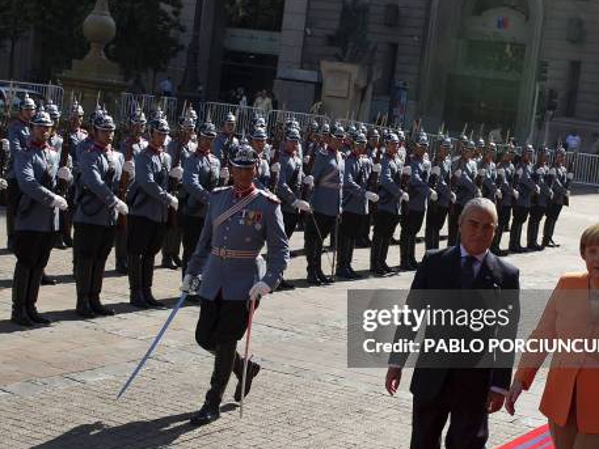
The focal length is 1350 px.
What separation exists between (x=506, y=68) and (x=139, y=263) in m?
40.5

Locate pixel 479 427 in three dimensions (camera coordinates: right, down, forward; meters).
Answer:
(0.99, 1.12, 7.46)

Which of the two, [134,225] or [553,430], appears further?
[134,225]

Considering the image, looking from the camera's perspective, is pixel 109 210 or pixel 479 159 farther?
pixel 479 159

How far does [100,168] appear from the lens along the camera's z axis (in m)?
14.0

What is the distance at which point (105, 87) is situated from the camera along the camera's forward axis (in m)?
29.7

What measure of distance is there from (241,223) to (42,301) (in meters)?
4.83

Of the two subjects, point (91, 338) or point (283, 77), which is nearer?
point (91, 338)

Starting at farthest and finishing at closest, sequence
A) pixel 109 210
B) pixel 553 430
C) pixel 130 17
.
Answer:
pixel 130 17
pixel 109 210
pixel 553 430

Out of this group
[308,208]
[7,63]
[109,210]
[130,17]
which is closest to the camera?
[109,210]

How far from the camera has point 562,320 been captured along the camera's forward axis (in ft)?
24.1

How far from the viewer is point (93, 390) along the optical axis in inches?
420

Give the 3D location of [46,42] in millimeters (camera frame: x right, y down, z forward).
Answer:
(-9432, -6794, 50390)

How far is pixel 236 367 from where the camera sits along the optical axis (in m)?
10.5

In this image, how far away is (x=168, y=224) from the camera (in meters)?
15.2

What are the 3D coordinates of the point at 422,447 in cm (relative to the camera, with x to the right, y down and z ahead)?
(69, 124, 753)

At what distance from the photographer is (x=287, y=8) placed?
5586cm

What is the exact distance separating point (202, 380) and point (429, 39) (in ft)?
144

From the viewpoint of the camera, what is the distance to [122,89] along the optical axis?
30.3 meters

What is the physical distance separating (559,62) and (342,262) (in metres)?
34.7

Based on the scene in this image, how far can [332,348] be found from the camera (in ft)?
44.1

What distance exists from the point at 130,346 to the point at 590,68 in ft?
135

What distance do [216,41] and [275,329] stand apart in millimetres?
44310
